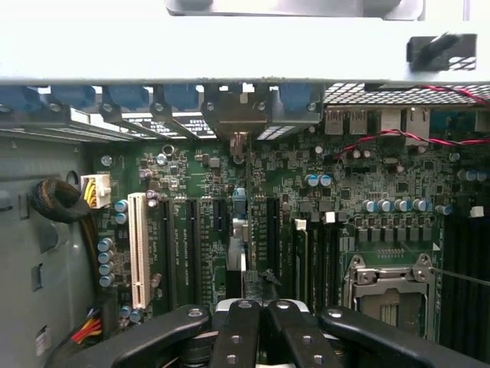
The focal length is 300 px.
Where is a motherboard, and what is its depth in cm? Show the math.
Location: (329, 212)
Opposite edges: (99, 225), (443, 225)
Size in pixels = 443 - 99 = 344 px
Actual size ≈ 27.2 cm
Depth = focal length × actual size / size in pixels = 300 × 27.2 / 344 = 23.7 cm
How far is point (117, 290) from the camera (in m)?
0.233
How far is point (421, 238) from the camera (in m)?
0.239
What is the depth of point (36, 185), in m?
0.170
